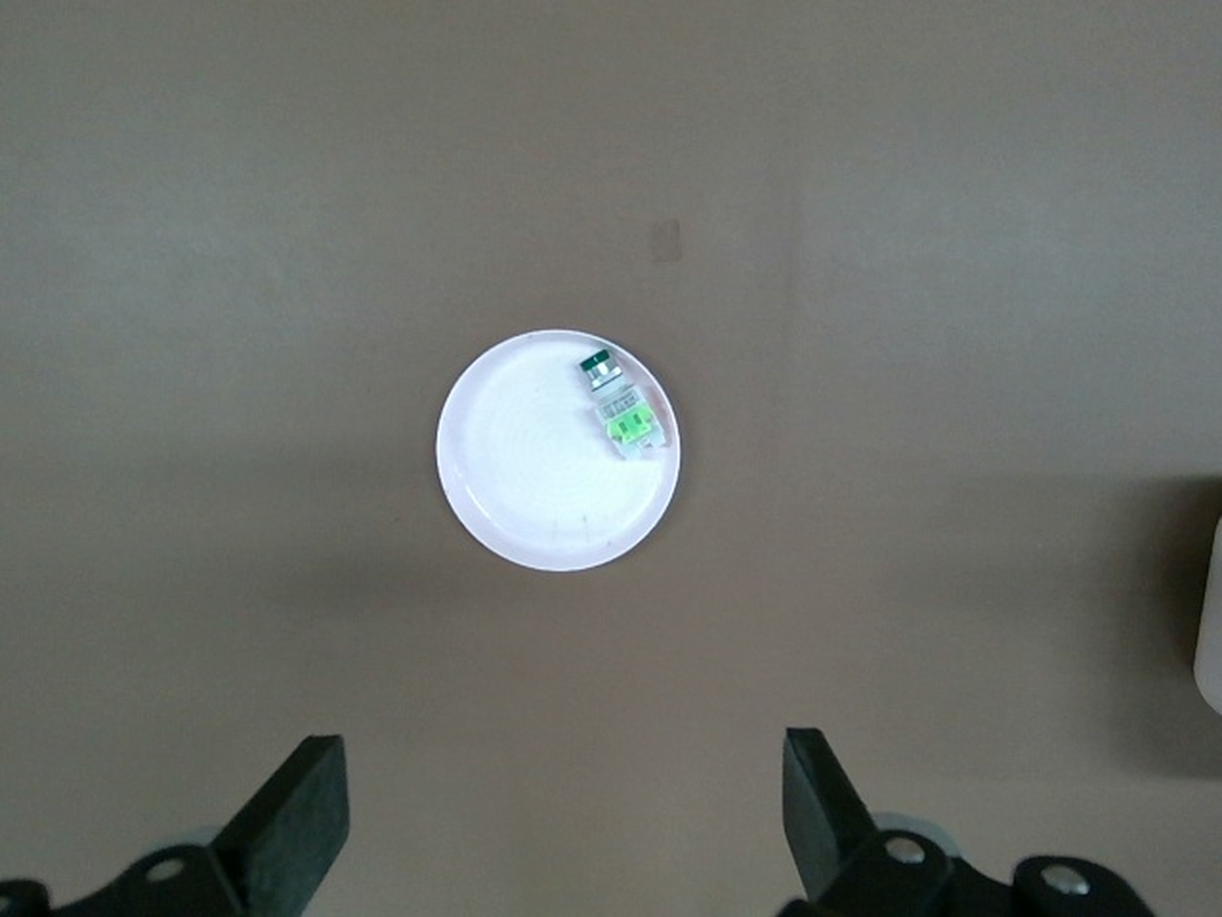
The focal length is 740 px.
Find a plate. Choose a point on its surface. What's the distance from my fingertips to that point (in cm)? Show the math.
Where the fingertips would meet: at (570, 746), depth ≈ 16.4 cm
Plate: at (537, 482), depth ≈ 58.1 cm
Ahead = object depth − fingertip depth = 58.1 − 16.4 = 41.7 cm
Right of the fingertips ≈ -5.2 cm
Down from the fingertips ≈ -5.0 cm
Total distance = √(ahead² + right² + down²) = √(41.7² + (-5.2)² + (-5.0)²) = 42.3 cm
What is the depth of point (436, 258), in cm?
55.7
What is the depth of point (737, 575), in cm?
59.2
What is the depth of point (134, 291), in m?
0.565
